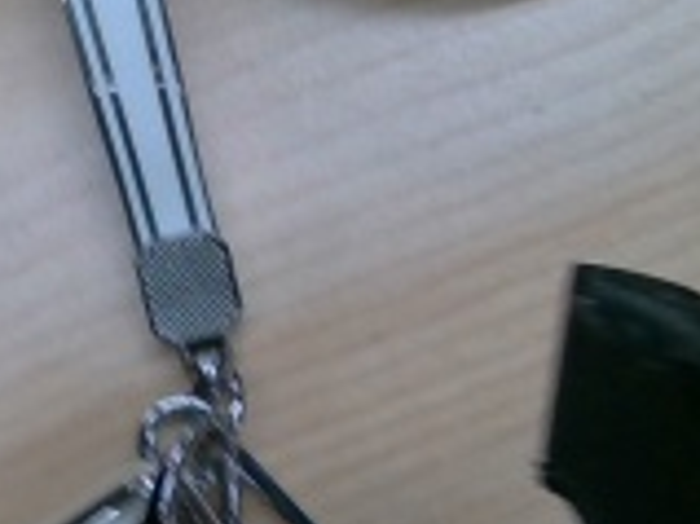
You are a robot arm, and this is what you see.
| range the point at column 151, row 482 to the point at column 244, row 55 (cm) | 8 |
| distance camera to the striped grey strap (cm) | 15 |
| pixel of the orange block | No orange block visible |
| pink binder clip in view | NO |
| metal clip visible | YES |
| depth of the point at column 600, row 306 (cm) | 10 |
